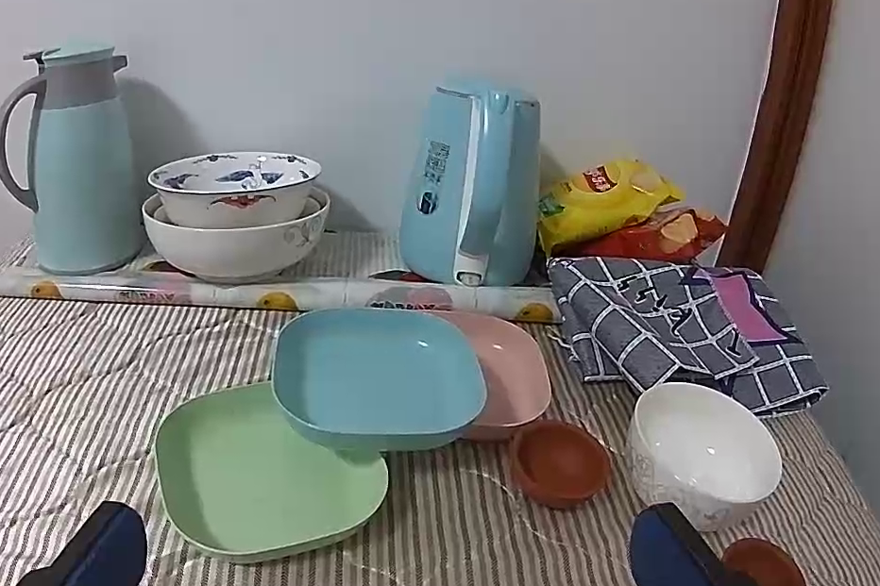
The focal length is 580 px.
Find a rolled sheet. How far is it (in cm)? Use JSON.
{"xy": [259, 295], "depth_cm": 52.9}
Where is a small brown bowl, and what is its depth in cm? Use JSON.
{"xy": [561, 462], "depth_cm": 39.8}
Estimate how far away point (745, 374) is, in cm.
48.7
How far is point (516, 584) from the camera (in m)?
0.326
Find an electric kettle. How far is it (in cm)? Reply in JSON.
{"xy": [476, 187], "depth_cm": 48.0}
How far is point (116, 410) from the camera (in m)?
0.414
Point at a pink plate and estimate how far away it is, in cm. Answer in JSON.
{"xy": [509, 371], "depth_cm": 49.3}
